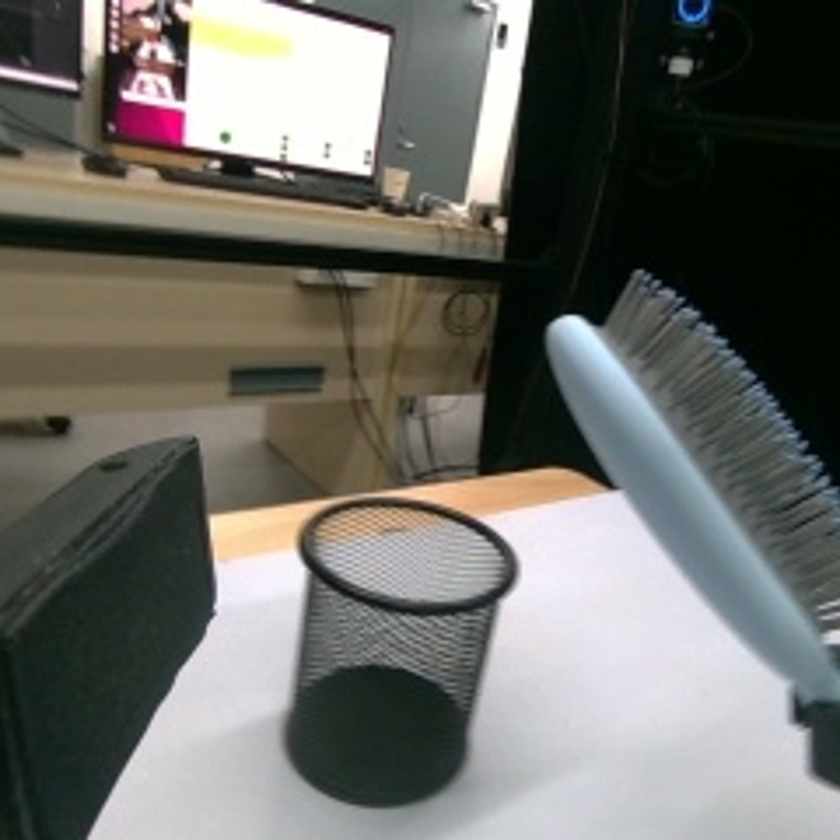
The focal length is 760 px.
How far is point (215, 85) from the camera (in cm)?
161.5
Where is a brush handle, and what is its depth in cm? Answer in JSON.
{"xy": [642, 456], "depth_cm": 17.9}
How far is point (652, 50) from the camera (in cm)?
143.9
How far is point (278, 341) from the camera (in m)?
1.57
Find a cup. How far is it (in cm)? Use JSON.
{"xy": [411, 568], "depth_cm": 34.3}
